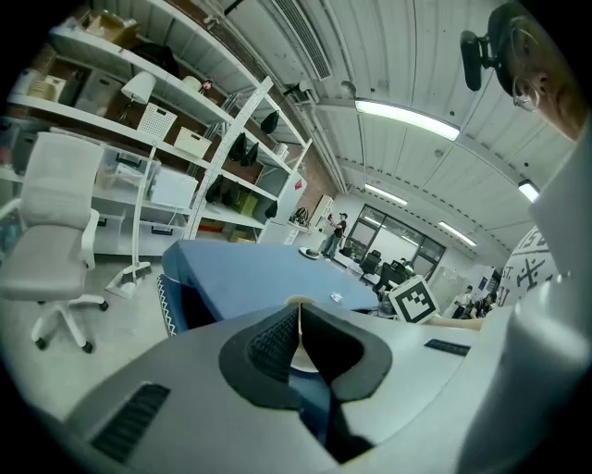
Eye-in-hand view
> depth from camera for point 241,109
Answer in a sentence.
The scene depth at point 241,109 is 0.88 m.
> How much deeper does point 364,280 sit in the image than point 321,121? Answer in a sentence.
Behind point 321,121, at a greater camera distance, sits point 364,280, by 1.97 m.
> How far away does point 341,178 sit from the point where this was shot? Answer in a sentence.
Judging by eye, point 341,178 is 3.78 m from the camera.
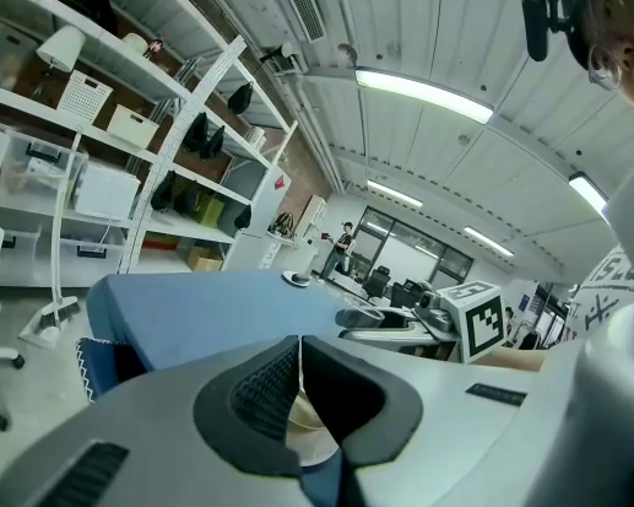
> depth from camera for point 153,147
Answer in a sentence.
The scene depth at point 153,147 is 1.05 m.
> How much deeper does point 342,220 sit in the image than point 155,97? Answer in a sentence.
Behind point 155,97, at a greater camera distance, sits point 342,220, by 4.42 m.
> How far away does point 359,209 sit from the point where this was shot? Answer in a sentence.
Judging by eye, point 359,209 is 5.08 m from the camera.
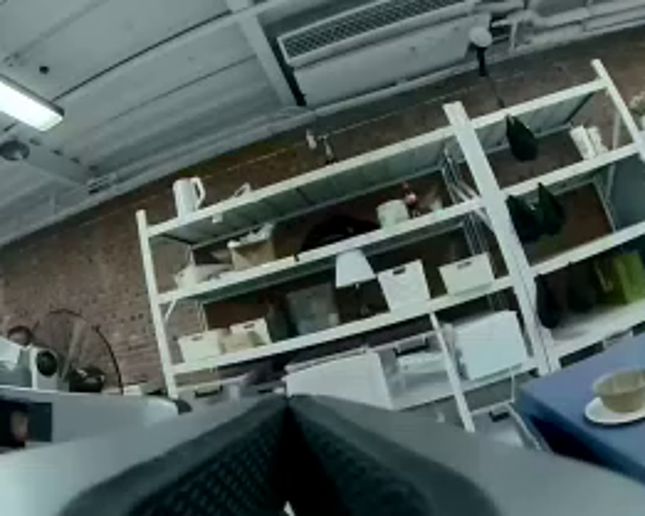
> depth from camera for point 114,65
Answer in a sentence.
The scene depth at point 114,65 is 1.88 m.
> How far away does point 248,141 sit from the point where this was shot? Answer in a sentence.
Judging by eye, point 248,141 is 2.66 m from the camera.
